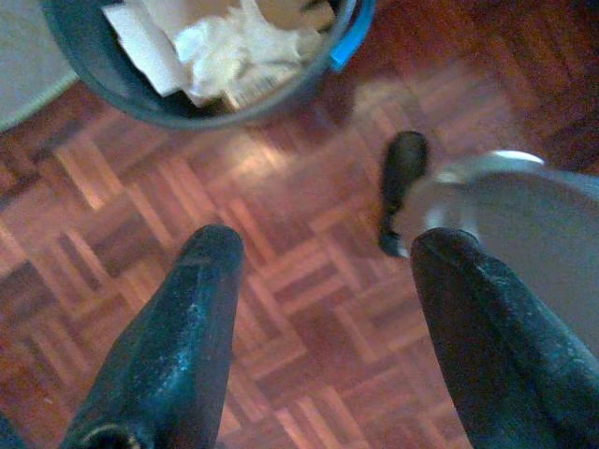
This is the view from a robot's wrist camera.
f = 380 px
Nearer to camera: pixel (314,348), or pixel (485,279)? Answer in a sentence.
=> Of pixel (485,279) and pixel (314,348), the one nearer the lens is pixel (485,279).
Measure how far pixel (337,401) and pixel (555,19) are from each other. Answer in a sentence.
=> Measured in 3D, the distance from pixel (337,401) to pixel (555,19) is 70.8 cm.
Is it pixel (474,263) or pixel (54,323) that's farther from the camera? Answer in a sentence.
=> Of the two, pixel (474,263) and pixel (54,323), the farther is pixel (54,323).
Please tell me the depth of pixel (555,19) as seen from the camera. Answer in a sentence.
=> The estimated depth of pixel (555,19) from the camera is 55.1 cm.
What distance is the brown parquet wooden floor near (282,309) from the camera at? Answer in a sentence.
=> The camera sees the brown parquet wooden floor near (282,309) at a depth of 65.0 cm.
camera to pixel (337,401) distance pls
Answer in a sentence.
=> From where the picture was taken, pixel (337,401) is about 67.2 cm away.
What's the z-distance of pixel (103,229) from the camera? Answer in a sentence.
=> The camera sees pixel (103,229) at a depth of 65.0 cm.
